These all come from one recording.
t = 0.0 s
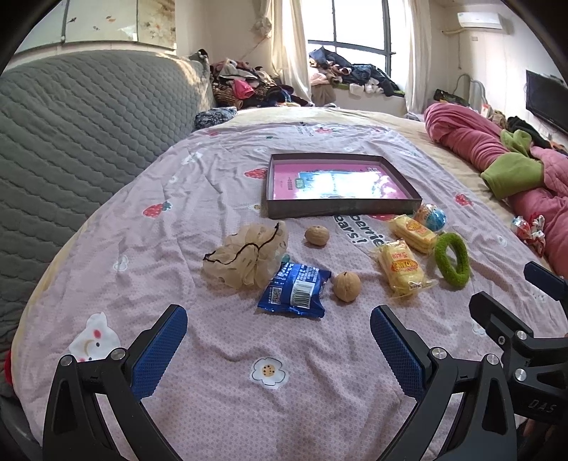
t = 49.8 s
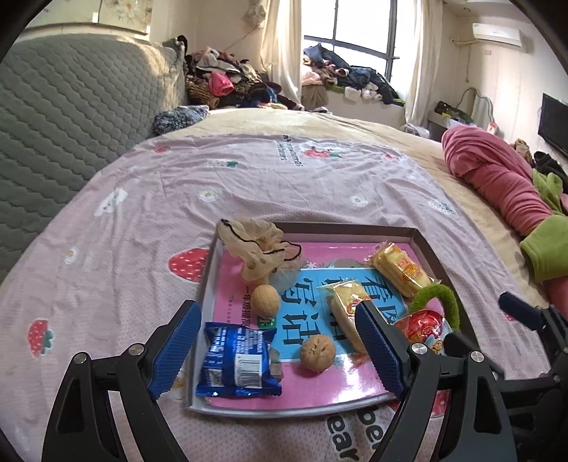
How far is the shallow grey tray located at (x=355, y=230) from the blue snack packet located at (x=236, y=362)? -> 0.234 metres
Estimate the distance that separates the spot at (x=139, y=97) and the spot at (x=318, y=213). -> 0.954 metres
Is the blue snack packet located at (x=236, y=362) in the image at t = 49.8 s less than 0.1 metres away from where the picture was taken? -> No
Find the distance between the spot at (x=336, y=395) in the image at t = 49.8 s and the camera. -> 0.156 metres
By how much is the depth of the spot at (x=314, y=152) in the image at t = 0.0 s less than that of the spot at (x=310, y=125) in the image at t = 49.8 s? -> 0.460 metres
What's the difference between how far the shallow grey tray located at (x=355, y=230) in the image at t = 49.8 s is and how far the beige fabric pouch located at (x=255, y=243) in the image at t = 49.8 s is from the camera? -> 0.096 metres
